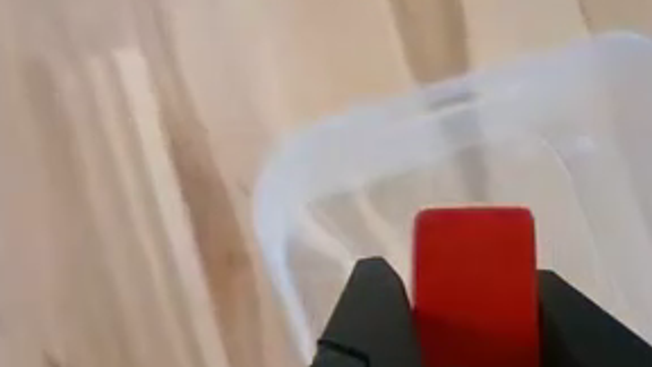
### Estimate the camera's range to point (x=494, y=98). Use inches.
11.6 inches

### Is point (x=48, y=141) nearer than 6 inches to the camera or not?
No

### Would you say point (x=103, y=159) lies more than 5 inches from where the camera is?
Yes

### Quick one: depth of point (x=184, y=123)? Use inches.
10.9 inches

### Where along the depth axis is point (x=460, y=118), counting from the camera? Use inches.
11.5 inches

